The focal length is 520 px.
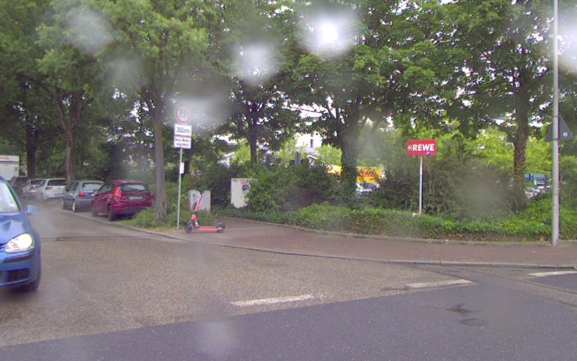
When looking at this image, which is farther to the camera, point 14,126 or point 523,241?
point 14,126

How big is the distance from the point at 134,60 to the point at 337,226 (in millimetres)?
6829

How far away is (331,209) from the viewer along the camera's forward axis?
15.2m

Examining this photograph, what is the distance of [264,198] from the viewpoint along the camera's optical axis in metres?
18.3

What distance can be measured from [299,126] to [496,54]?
1024cm

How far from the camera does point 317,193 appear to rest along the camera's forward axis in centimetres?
1845

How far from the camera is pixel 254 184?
60.5ft

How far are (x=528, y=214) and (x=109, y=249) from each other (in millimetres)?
11397

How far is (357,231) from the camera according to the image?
14262mm

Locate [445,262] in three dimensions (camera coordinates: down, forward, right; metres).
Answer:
(1.45, 9.90, 2.85)

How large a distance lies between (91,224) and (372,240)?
7.77 metres

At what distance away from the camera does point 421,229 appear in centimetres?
1388

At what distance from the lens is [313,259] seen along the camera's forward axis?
9648mm

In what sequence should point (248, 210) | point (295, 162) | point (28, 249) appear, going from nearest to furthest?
point (28, 249)
point (248, 210)
point (295, 162)

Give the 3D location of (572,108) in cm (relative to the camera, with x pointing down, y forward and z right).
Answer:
(-261, 2065, 1060)

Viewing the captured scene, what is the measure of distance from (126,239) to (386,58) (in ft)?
30.2

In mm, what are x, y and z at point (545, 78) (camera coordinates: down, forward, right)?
(-2830, 15702, 7329)

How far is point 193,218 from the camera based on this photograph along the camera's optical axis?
1432 centimetres

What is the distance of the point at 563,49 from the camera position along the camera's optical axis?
1489 cm

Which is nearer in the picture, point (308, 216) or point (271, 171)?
point (308, 216)

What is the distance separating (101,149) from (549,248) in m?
32.7

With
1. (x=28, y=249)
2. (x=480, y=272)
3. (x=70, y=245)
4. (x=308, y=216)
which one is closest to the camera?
(x=28, y=249)

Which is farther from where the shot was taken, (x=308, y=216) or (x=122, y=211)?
(x=122, y=211)
